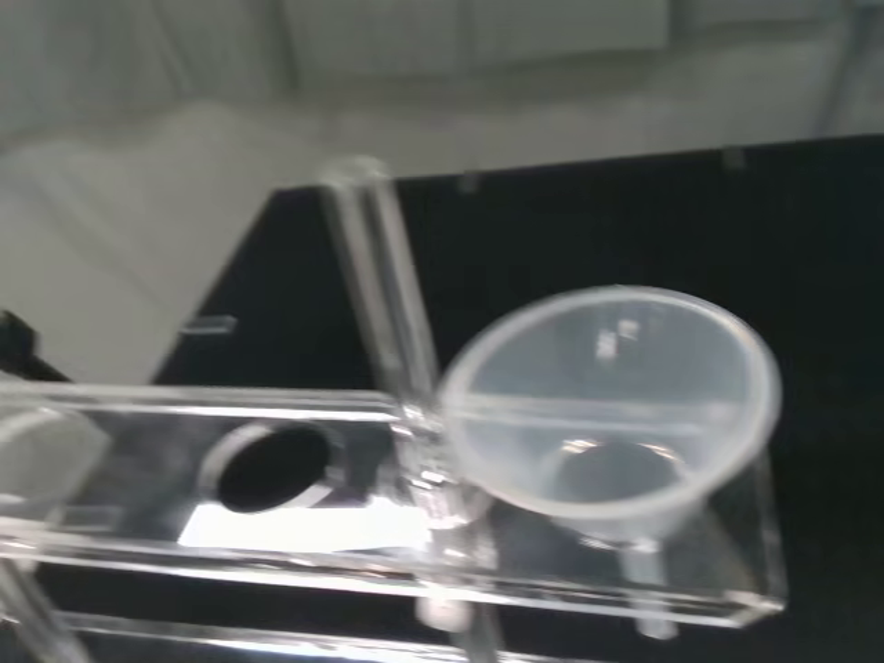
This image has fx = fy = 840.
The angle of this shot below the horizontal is 36°.
